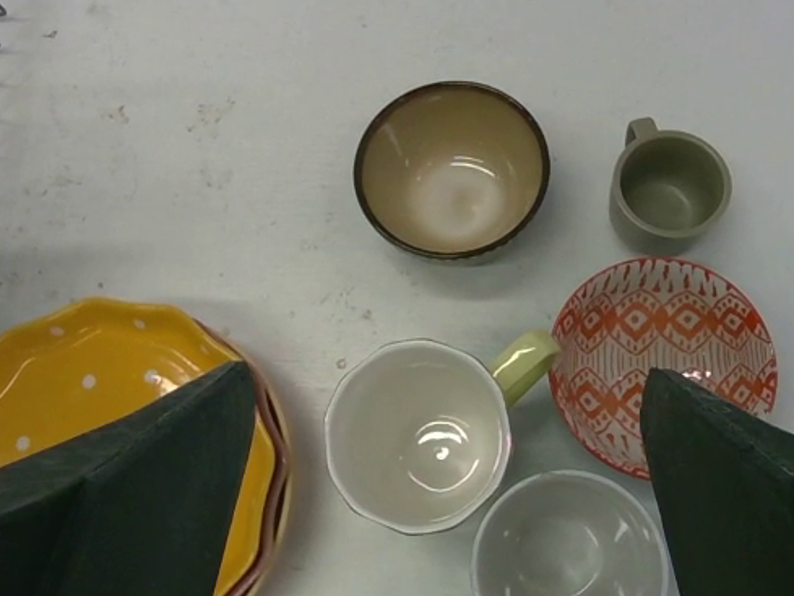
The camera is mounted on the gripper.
The correct sideways move for the gripper to line up with the orange dotted plate at (88, 362) is to the left.
In this photo, the way the patterned dish at (658, 314) must go, left or right, to reach the orange dotted plate at (88, 362) is left.
